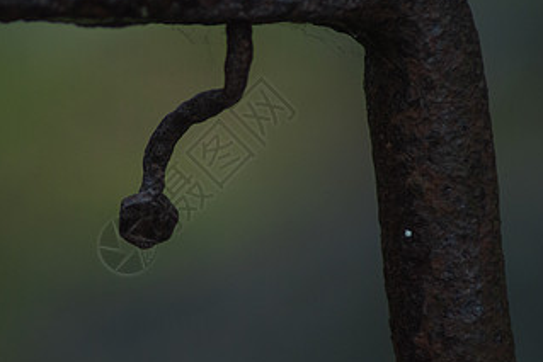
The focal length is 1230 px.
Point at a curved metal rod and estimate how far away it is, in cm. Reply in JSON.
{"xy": [203, 106], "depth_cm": 27.4}
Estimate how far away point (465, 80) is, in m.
0.279
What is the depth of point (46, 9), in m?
0.252
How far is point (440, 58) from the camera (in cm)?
27.7
